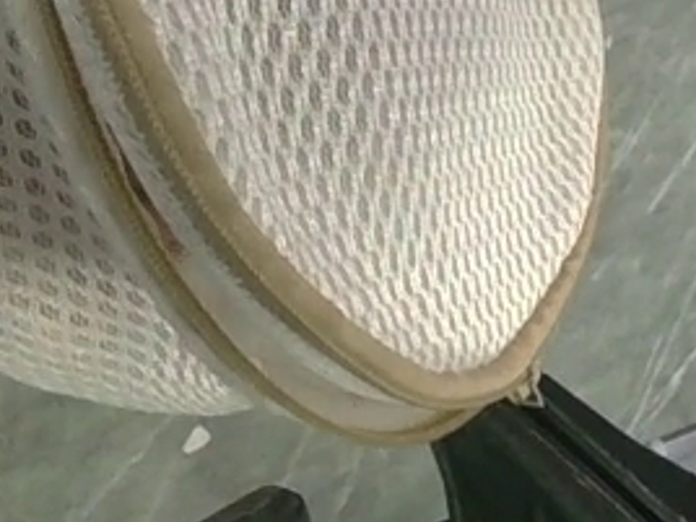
In this image, the depth of point (x=637, y=362) is roughly 55.5 cm.
From the viewpoint of this photo, point (x=250, y=185) is 15.0 cm away.
Point (x=668, y=198) lies at roughly 51.5 cm from the camera.
Checking point (x=102, y=507) against point (x=640, y=299), the farther from the camera turns out to be point (x=640, y=299).
